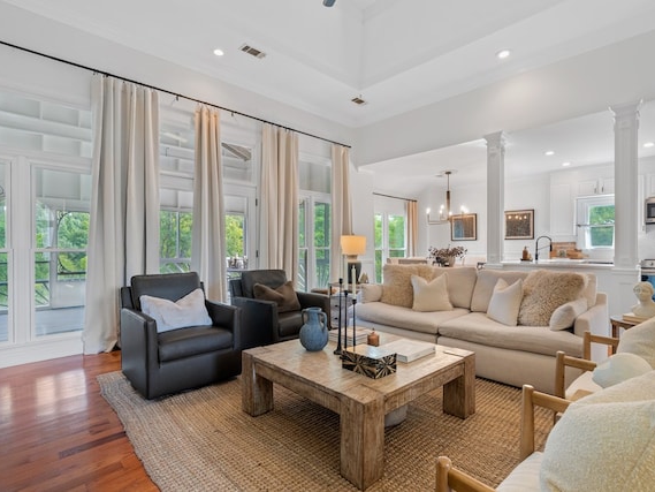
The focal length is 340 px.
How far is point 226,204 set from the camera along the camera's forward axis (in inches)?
195

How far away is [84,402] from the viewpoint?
8.59 ft

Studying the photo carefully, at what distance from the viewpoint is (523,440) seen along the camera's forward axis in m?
1.31

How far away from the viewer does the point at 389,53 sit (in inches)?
182

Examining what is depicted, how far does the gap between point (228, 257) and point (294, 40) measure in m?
2.96

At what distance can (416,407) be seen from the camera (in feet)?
8.06

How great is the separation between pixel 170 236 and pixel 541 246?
289 inches

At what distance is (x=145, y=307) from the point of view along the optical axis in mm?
2932

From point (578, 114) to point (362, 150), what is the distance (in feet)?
11.2

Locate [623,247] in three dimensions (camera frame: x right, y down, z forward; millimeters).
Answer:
(3219, 13, 3642)

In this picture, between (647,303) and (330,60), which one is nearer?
(647,303)

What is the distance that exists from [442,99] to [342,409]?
4.88 metres

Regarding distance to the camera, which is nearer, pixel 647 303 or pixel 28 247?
pixel 647 303

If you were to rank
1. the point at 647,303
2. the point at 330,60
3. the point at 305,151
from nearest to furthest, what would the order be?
1. the point at 647,303
2. the point at 330,60
3. the point at 305,151

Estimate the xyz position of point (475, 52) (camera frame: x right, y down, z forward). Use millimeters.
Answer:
(1803, -2343, 4119)

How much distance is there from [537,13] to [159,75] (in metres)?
4.21

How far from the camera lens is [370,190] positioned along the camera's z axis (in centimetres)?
687

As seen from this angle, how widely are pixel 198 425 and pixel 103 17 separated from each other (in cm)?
408

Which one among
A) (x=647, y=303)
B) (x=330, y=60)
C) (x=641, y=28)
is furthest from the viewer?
(x=330, y=60)

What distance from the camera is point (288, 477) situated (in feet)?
5.69

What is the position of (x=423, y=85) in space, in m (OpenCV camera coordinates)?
(1.40, -2.34, 5.00)

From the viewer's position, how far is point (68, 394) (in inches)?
109

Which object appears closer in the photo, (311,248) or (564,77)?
(564,77)
